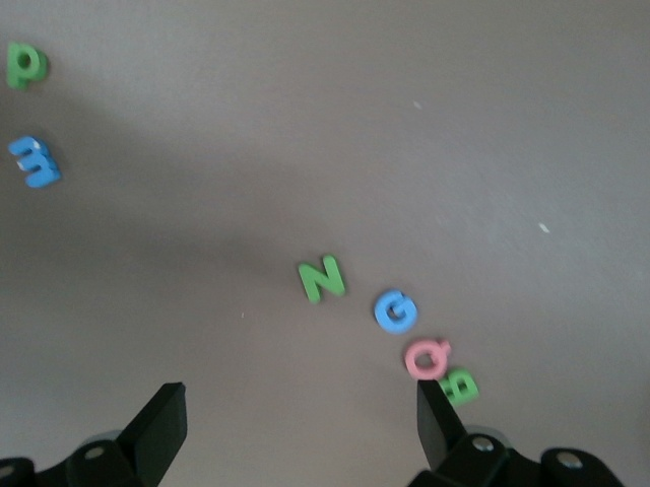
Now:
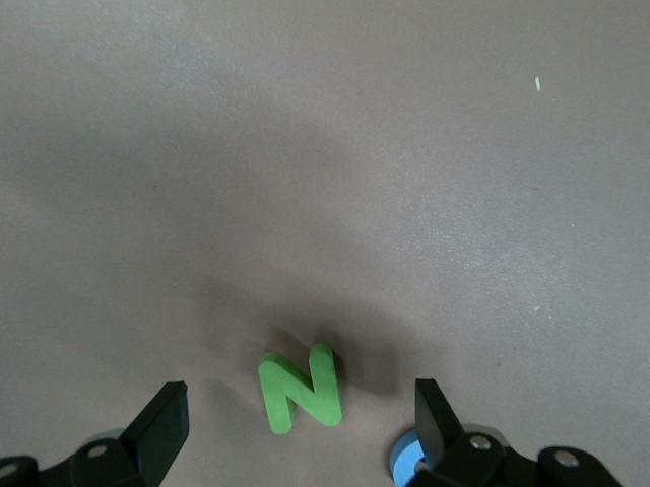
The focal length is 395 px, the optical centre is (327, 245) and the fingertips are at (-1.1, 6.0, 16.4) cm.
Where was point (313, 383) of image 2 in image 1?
[327, 274]
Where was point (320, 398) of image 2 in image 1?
[332, 280]
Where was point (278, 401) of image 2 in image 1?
[311, 284]
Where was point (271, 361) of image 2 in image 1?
[304, 264]
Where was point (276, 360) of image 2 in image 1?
[307, 264]
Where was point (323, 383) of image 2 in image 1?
[332, 273]
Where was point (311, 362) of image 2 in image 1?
[325, 263]
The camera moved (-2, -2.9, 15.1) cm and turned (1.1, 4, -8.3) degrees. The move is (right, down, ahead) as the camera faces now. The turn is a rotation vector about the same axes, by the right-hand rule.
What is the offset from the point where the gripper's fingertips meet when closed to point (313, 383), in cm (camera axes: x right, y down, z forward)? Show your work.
In image 1: (327, 274)
Lens distortion: small
Without the rotation = (327, 274) rotated by (-1.1, -4, 8.3) degrees = (295, 279)
Disparity in y = 279 - 383 = -104 px
Pixels from centre = 279 - 245 = 34 px
Depth = (focal length * move down - pixels from centre * move ahead) / disparity = (395 * (-2.9) - 34 * 15.1) / (-104) = (-1145.5 - 513.4) / (-104) = -1658.9 / (-104) = 16.0 cm
Right of the camera = (x - centre x) * depth / focal length = (313 - 327) * 16.0 / 395 = -0.6 cm
Down from the camera = (y - centre y) * depth / focal length = (383 - 245) * 16.0 / 395 = 5.6 cm
From the fingertips = (right, down, depth) - fingertips = (-0.6, 5.6, 16.0) - (-1.1, 6.0, 16.4) = (0.5, -0.4, -0.4) cm
Would closing now pinch that exact spot? yes
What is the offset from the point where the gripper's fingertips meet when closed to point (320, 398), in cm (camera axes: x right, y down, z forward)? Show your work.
In image 1: (332, 280)
Lens distortion: small
Without the rotation = (332, 280) rotated by (-1.1, -4, 8.3) degrees = (299, 286)
Disparity in y = 286 - 398 = -112 px
Pixels from centre = 286 - 245 = 41 px
Depth = (focal length * move down - pixels from centre * move ahead) / disparity = (395 * (-2.9) - 41 * 15.1) / (-112) = (-1145.5 - 619.1) / (-112) = -1764.6 / (-112) = 15.8 cm
Right of the camera = (x - centre x) * depth / focal length = (320 - 327) * 15.8 / 395 = -0.3 cm
Down from the camera = (y - centre y) * depth / focal length = (398 - 245) * 15.8 / 395 = 6.1 cm
From the fingertips = (right, down, depth) - fingertips = (-0.3, 6.1, 15.8) - (-1.1, 6.0, 16.4) = (0.8, 0.1, -0.6) cm
Would closing now pinch that exact spot? yes
